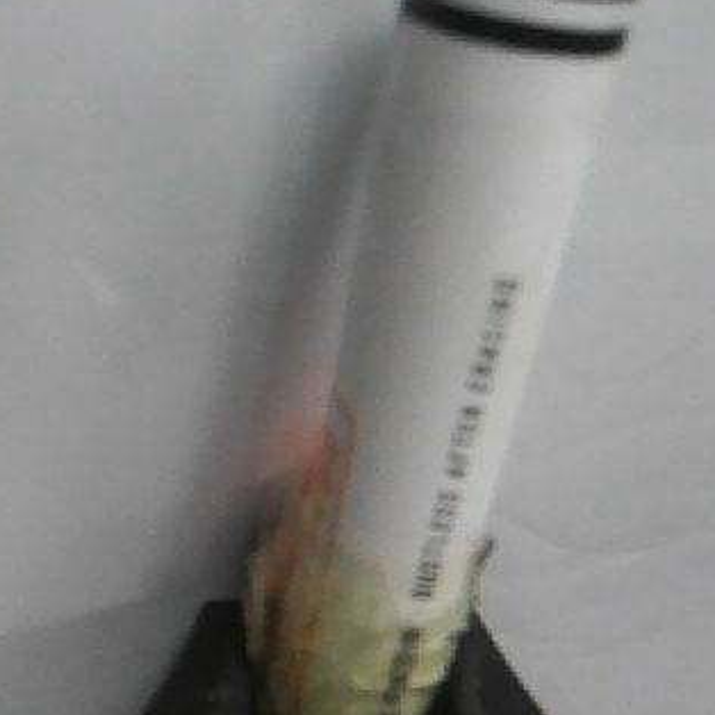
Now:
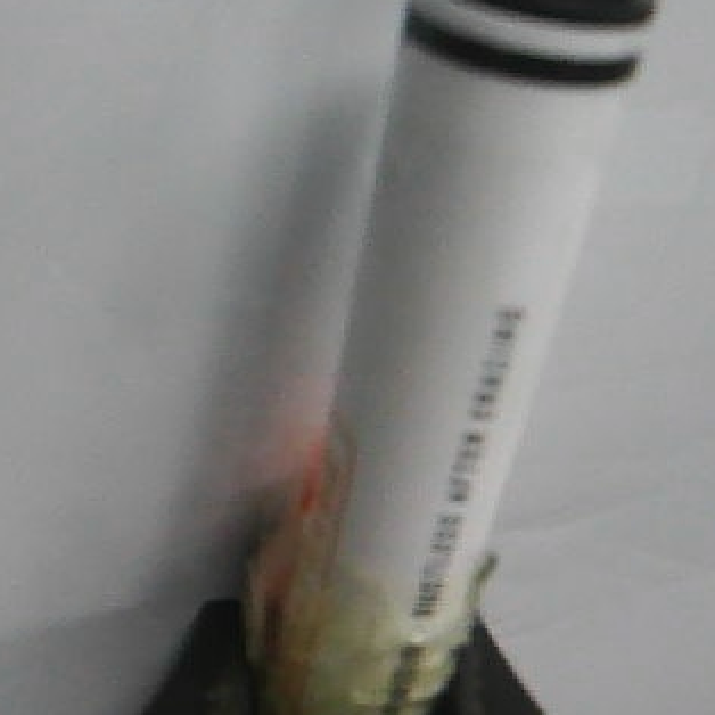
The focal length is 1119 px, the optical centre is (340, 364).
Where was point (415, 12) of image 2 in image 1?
moved
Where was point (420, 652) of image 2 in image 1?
moved
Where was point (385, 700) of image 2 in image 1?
moved
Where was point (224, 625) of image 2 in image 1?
on the gripper
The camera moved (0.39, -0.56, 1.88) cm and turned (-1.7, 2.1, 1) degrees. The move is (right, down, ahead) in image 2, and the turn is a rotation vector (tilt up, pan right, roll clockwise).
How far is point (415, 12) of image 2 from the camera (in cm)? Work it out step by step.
In image 1: it moved, so can't triangulate
Estimated depth ≈ 7.2 cm
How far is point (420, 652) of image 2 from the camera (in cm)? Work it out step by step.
In image 1: it moved, so can't triangulate
Estimated depth ≈ 9.3 cm
